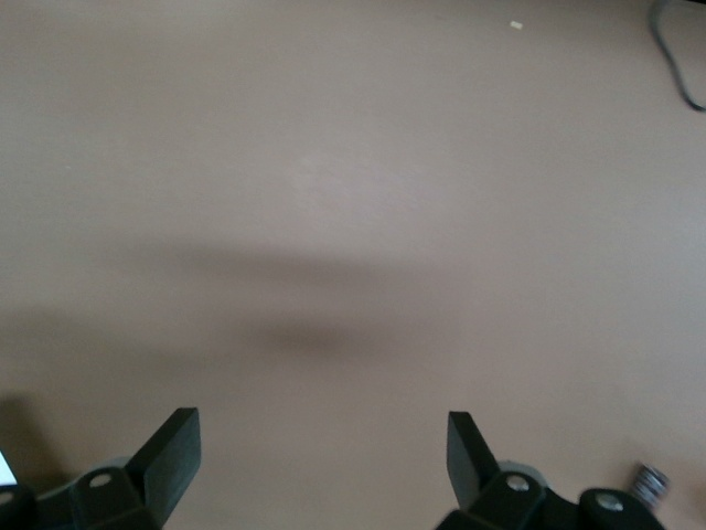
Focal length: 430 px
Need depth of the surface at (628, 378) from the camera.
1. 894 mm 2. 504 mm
2
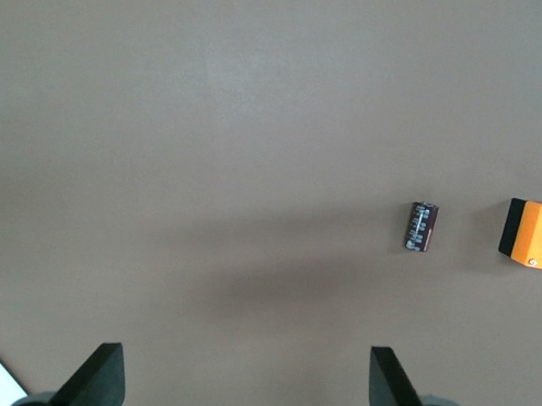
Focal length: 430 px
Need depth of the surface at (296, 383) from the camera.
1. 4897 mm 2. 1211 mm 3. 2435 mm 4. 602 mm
4
